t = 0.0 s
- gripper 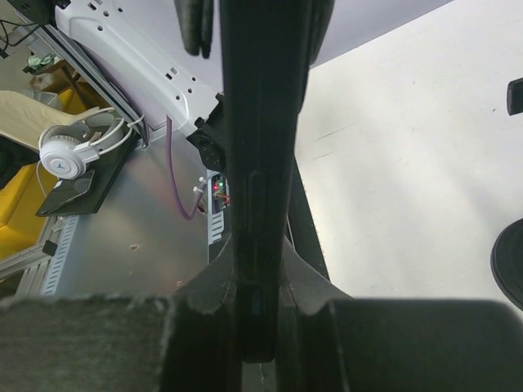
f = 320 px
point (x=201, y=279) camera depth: 3.5 inches
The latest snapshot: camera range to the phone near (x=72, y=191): 28.3 inches
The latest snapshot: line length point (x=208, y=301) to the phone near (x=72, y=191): 30.4 inches
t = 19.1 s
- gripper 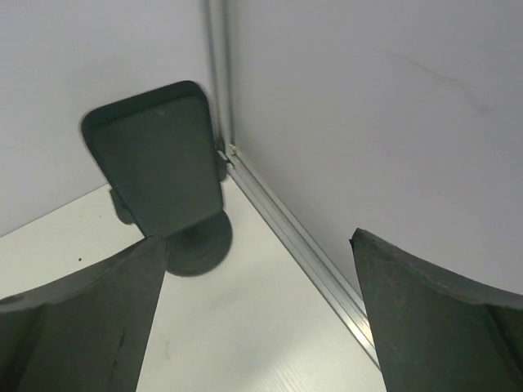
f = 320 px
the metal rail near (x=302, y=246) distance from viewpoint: 17.3 inches
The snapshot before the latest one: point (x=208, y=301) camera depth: 2.8 inches
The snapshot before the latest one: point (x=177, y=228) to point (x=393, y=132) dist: 14.9 inches
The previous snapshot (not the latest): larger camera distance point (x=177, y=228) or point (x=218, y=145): point (x=177, y=228)
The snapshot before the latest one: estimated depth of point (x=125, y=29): 14.4 inches
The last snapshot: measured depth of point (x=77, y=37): 12.0 inches
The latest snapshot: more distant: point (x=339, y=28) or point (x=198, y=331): point (x=198, y=331)
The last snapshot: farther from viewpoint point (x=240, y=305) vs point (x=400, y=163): point (x=240, y=305)
